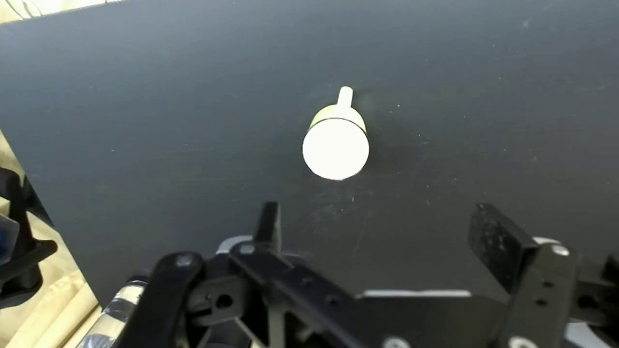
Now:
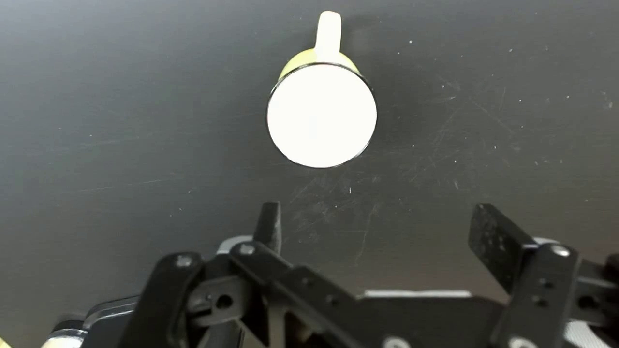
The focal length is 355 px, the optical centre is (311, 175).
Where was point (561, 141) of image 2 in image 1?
[502, 179]
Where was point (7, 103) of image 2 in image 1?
[140, 119]
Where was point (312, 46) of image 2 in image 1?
[335, 103]
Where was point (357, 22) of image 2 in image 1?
[365, 90]
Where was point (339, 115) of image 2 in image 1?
[346, 149]
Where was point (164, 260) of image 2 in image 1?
on the gripper
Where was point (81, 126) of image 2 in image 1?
[182, 138]
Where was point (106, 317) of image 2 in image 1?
hidden
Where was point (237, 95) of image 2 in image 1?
[284, 128]
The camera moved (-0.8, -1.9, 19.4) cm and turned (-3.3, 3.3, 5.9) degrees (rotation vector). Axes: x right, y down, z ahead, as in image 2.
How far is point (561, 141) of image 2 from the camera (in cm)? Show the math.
Match in image 1: (502, 179)
Lens distortion: small
Corrected for the turn = (502, 179) rotated by (3.3, -3.3, -5.9) degrees = (475, 141)
Parallax in x = 475 − 561 = -86 px
Pixels from centre = 475 − 311 = 164 px
Depth = (focal length × move right − pixels from centre × move ahead) ÷ parallax = (355 × (-0.8) − 164 × 19.4) ÷ (-86) = (-284 − 3181.6) ÷ (-86) = -3465.6 ÷ (-86) = 40.3 cm
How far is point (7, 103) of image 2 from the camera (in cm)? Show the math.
Match in image 1: (140, 119)
Lens distortion: small
Corrected for the turn = (140, 119) rotated by (3.3, -3.3, -5.9) degrees = (106, 116)
Parallax in x = 106 − 7 = 99 px
Pixels from centre = 106 − 311 = -205 px
Depth = (focal length × move right − pixels from centre × move ahead) ÷ parallax = (355 × (-0.8) − (-205) × 19.4) ÷ 99 = (-284 − (-3977)) ÷ 99 = 3693 ÷ 99 = 37.3 cm
